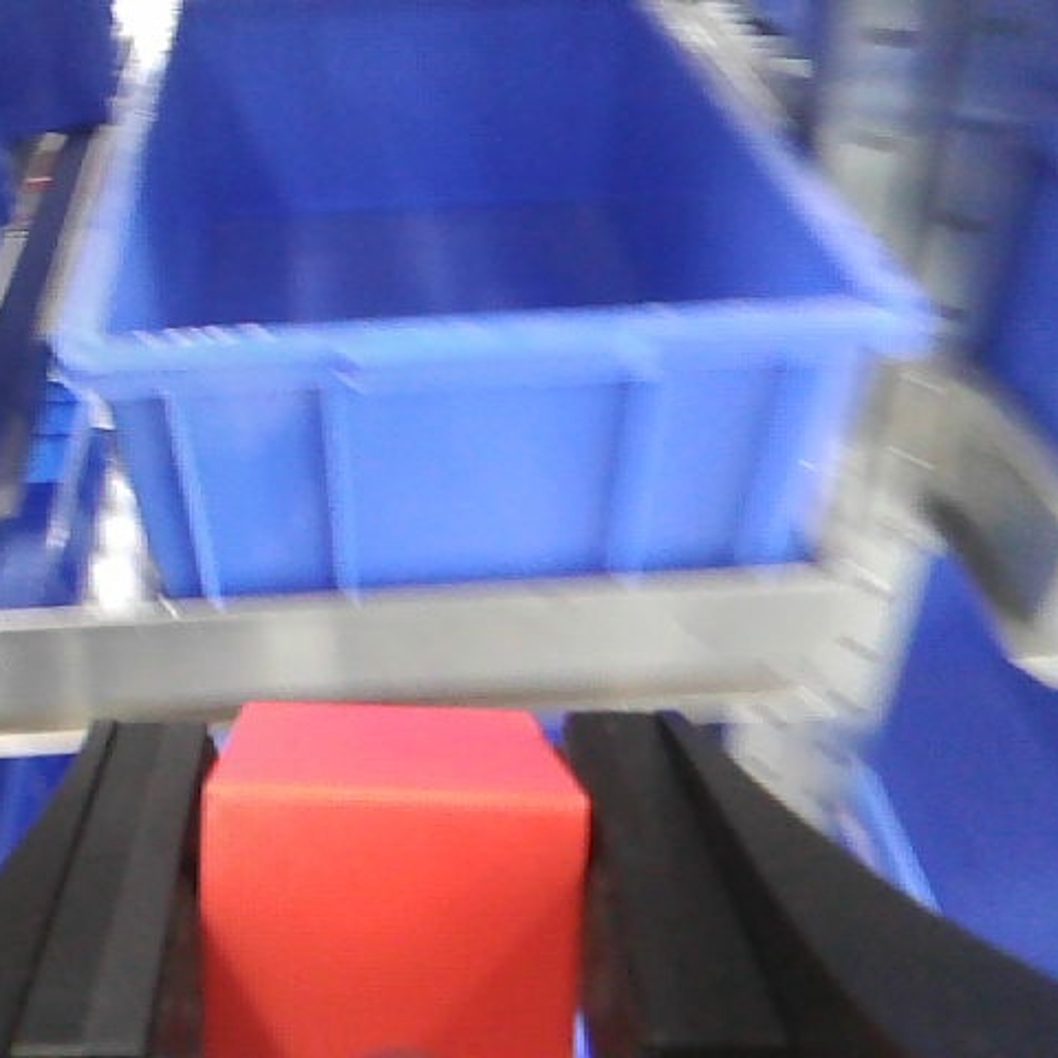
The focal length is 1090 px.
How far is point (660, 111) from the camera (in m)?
0.721
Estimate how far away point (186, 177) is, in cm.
76.4
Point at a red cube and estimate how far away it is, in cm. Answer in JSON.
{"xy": [395, 882], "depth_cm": 9.5}
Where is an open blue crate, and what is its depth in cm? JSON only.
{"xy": [470, 287], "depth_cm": 79.2}
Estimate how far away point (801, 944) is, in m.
0.074
